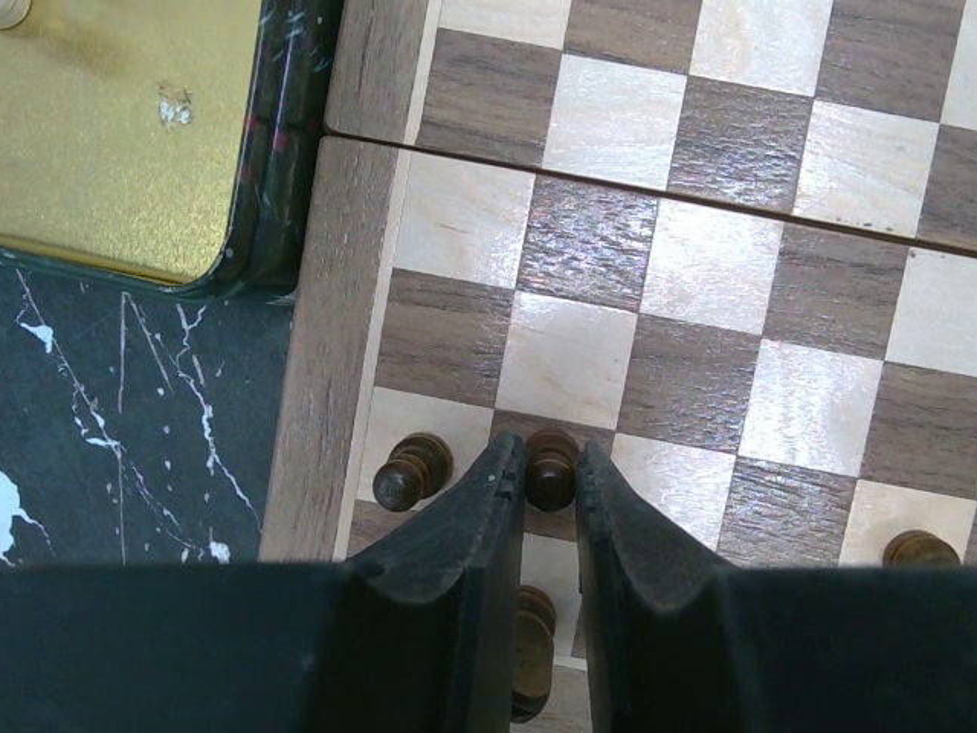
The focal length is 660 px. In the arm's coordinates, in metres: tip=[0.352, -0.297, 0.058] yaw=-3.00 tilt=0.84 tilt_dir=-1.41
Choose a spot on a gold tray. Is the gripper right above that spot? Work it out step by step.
Gold tray: at (87, 103)
Where the gripper would land: (548, 451)
Error right in the image ≈ -0.131 m
Error up in the image ≈ 0.092 m
Image right, in the arm's axes = (cos(yaw), sin(yaw)) = (cos(-3.00), sin(-3.00)) = (-0.990, -0.141)
Image up, in the arm's axes = (-sin(yaw), cos(yaw)) = (0.141, -0.990)
Move = error right × image right + error up × image up = -0.131 × (-0.990, -0.141) + 0.092 × (0.141, -0.990) = (0.143, -0.073) m
Goal = tip + move = (0.352, -0.297) + (0.143, -0.073) = (0.495, -0.370) m
Distance to move = √(0.143² + (-0.073)²) = 0.161 m
Lined up (within 0.02 m)? 0.161 ≥ 0.02, so no
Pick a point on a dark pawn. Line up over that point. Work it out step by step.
Dark pawn: at (415, 472)
Where the gripper would land: (548, 451)
Error right in the image ≈ -0.028 m
Error up in the image ≈ -0.003 m
Image right, in the arm's axes = (cos(yaw), sin(yaw)) = (cos(-3.00), sin(-3.00)) = (-0.990, -0.141)
Image up, in the arm's axes = (-sin(yaw), cos(yaw)) = (0.141, -0.990)
Move = error right × image right + error up × image up = -0.028 × (-0.990, -0.141) + (-0.003) × (0.141, -0.990) = (0.027, 0.007) m
Goal = tip + move = (0.352, -0.297) + (0.027, 0.007) = (0.379, -0.290) m
Distance to move = √(0.027² + 0.007²) = 0.028 m
Lined up already (within 0.02 m)? 0.028 ≥ 0.02, so no
